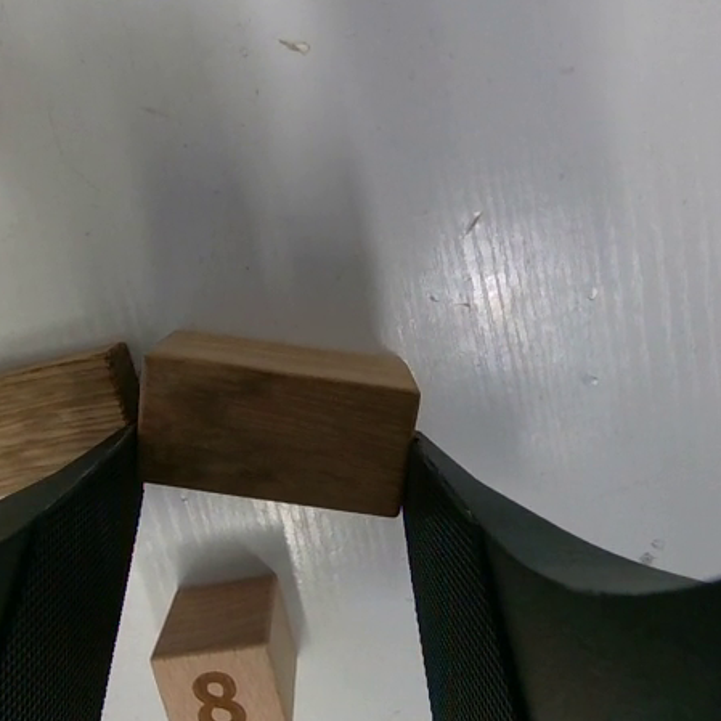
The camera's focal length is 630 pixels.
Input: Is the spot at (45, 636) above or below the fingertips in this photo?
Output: In the photo, the spot at (45, 636) is below the fingertips.
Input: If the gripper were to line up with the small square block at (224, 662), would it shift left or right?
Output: Hmm, left.
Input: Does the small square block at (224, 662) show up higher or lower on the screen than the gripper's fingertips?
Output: In the photo, the small square block at (224, 662) appears lower than the gripper's fingertips.
